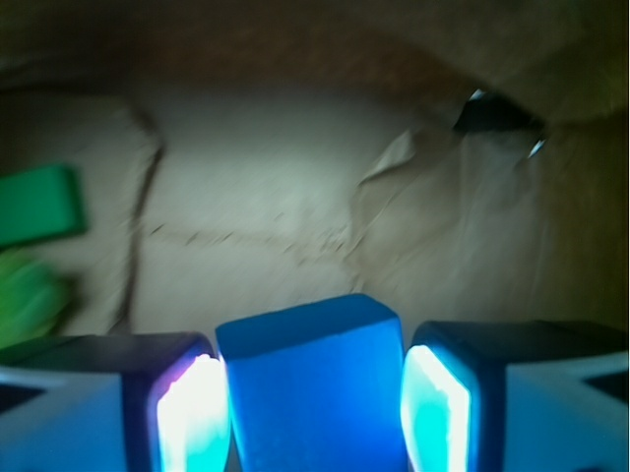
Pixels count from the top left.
How far does the spot at pixel (25, 231) lie from the point of view of this shot? (Unit: metres) Answer: 0.134 m
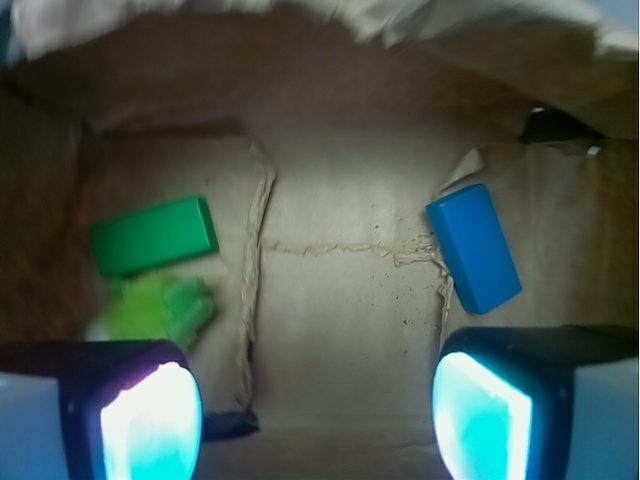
How far does the blue block at pixel (472, 249) lie from the point of view of this shot? (Unit: metres) Answer: 0.164 m
